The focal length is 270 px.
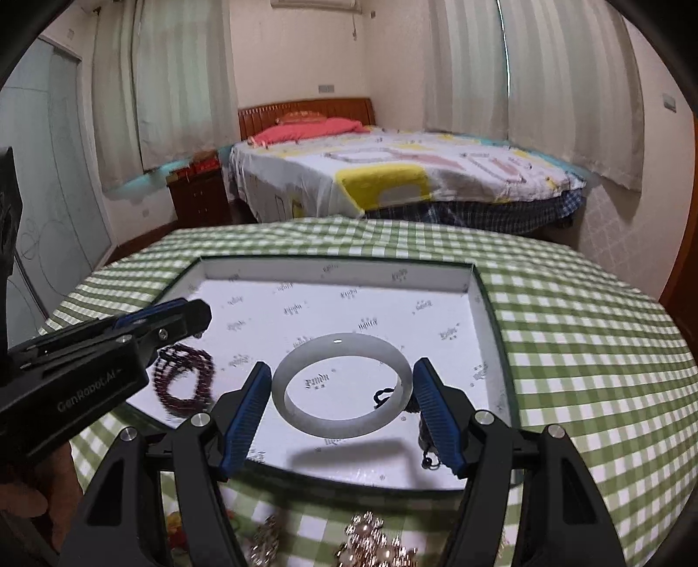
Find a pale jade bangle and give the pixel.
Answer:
[306,415]

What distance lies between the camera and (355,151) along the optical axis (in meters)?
0.749

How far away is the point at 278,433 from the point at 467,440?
132mm

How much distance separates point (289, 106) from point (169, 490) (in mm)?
2692

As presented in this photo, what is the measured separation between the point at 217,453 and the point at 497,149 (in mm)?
1617

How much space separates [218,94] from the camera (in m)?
1.577

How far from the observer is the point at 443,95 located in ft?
4.659

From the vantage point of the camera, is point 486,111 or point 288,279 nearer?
point 288,279

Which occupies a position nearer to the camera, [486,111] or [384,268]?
[384,268]

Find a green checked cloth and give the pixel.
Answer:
[589,340]

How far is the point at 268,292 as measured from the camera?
290 millimetres

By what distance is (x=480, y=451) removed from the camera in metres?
0.062

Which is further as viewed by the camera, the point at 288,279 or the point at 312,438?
the point at 288,279

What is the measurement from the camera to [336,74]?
6.537 ft

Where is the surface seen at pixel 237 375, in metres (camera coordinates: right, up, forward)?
(-0.083, -0.062, 0.200)

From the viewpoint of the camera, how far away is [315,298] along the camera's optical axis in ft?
0.897

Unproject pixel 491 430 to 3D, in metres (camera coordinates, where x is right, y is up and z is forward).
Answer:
(0.047, -0.040, 0.065)

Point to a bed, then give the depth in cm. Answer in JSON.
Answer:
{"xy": [393, 175], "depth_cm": 50.1}

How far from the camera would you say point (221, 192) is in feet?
6.150

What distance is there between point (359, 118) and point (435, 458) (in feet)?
9.651
